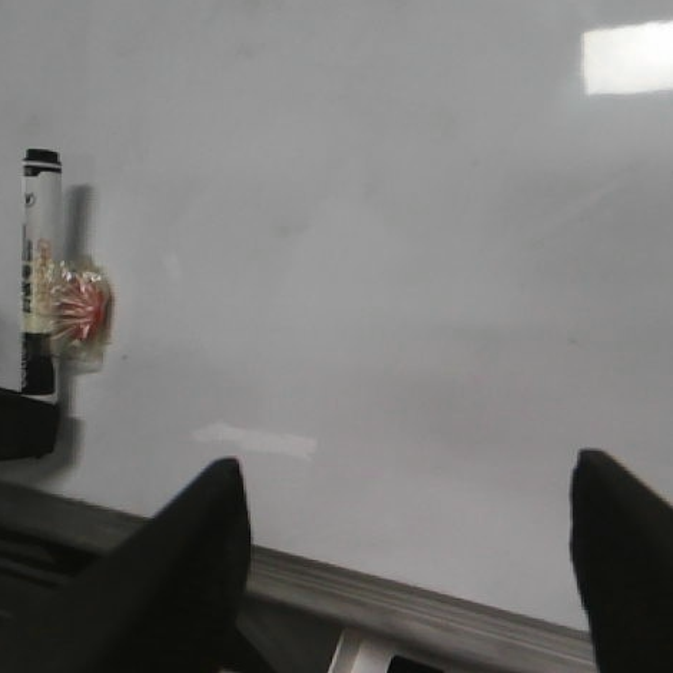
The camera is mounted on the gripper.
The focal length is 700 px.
In the left-right direction, the marker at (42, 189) is displaced from the claw by 16.0 centimetres left.
Along the tool axis, the marker sits beyond the tool tip by 21.3 centimetres.
